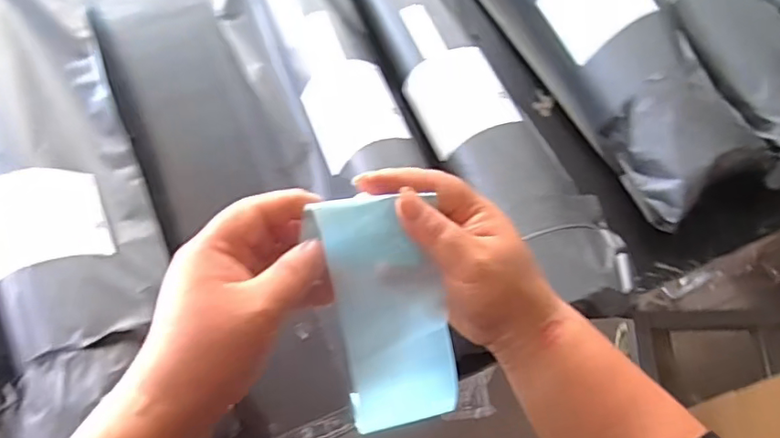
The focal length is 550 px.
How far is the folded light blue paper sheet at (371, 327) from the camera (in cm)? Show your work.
Edges: (356, 195), (417, 422)
True size ≈ 15.4 cm
Size in the image = √((417 − 356)² + (422 − 195)²) = 235 px
Depth = focal length × true size ÷ size in the image = 550 × 15.4 ÷ 235 = 36.0 cm
